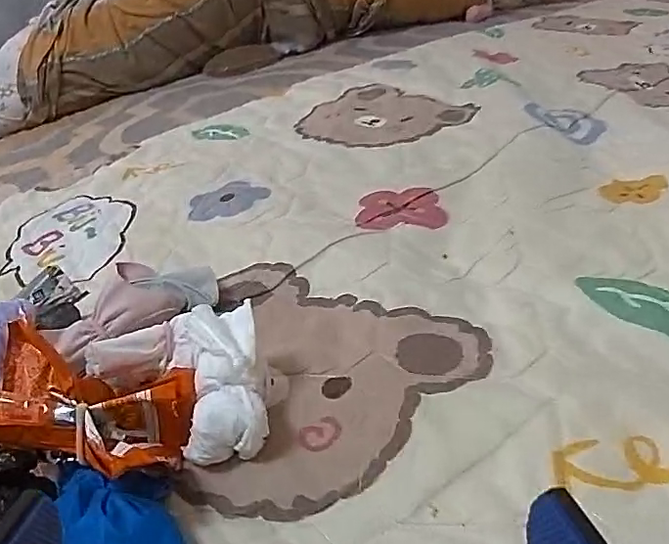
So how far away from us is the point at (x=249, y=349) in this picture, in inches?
12.0 in
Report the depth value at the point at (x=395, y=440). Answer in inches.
11.2 in
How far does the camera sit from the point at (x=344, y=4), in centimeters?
130.1 cm
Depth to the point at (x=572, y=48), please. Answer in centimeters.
95.5 cm
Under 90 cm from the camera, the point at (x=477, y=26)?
No
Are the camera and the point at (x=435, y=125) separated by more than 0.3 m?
Yes
